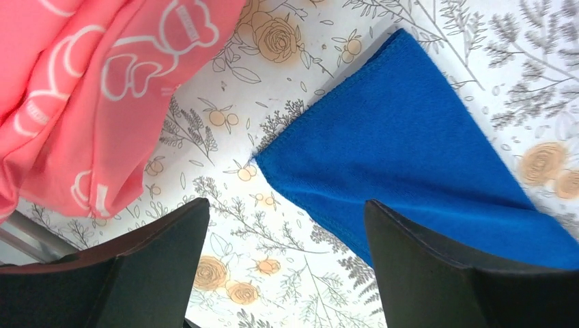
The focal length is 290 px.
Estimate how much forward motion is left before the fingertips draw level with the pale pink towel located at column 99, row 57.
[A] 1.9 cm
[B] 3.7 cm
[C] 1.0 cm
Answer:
[B] 3.7 cm
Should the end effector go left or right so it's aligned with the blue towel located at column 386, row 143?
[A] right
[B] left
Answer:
[A] right
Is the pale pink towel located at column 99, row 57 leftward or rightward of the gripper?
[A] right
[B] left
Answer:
[B] left
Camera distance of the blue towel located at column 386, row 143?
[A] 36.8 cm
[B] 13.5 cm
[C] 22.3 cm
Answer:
[C] 22.3 cm
